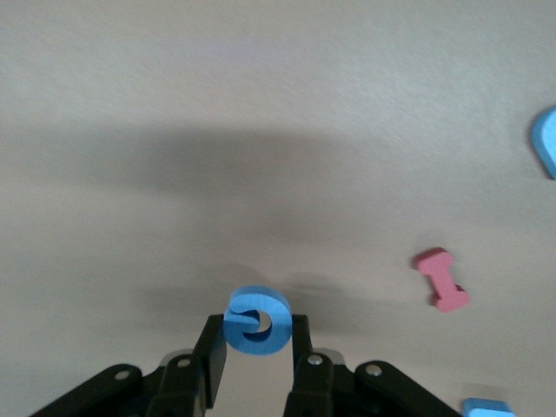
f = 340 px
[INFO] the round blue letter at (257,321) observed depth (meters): 0.145
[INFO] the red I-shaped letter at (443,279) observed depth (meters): 0.166
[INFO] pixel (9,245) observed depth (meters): 0.192
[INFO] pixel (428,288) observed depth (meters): 0.174
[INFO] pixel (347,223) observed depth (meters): 0.170
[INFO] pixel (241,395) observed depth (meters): 0.199
